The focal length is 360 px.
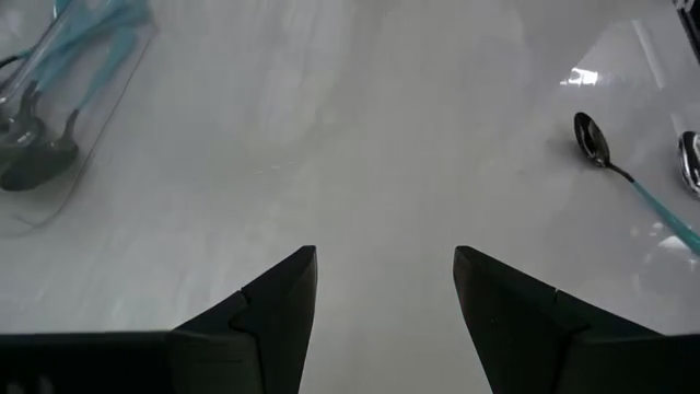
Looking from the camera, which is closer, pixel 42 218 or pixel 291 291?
pixel 291 291

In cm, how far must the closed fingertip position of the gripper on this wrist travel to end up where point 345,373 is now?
15.3

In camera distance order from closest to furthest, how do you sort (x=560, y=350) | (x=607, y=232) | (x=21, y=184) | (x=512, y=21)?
(x=560, y=350), (x=21, y=184), (x=607, y=232), (x=512, y=21)

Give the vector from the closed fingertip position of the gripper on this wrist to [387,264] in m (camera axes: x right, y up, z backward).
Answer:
(0.015, -0.028, -0.153)

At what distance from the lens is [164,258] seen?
0.245m

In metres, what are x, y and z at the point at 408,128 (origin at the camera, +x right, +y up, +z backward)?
(0.049, 0.064, -0.316)

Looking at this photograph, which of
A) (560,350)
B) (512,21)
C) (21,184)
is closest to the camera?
(560,350)

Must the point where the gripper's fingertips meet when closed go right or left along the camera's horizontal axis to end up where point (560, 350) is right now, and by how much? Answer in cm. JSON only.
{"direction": "right", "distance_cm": 2.5}

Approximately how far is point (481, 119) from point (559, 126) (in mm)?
78

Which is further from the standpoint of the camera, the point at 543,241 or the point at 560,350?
the point at 543,241

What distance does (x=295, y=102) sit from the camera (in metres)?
0.313

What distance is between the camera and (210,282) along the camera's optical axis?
24.3 centimetres

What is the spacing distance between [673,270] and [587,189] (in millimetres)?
90

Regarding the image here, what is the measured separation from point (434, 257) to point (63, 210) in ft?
0.890

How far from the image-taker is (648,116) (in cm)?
35.6

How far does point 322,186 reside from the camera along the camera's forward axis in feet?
0.926

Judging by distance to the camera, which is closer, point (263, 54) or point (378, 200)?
point (378, 200)

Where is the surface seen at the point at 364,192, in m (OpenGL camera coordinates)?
(0.009, 0.007, -0.285)

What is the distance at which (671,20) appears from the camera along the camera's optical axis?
429 mm

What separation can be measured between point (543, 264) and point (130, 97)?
363 mm

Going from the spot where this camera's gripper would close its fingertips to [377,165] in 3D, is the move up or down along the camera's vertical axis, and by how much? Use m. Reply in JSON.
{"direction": "up", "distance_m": 0.048}

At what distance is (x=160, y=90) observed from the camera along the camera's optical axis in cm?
30.2

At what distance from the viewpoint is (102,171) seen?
266 millimetres

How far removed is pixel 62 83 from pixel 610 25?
56.8cm

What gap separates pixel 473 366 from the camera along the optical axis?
24.0cm

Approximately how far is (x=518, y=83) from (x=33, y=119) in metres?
0.426

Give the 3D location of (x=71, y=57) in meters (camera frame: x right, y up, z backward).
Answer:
(-0.244, 0.124, -0.303)
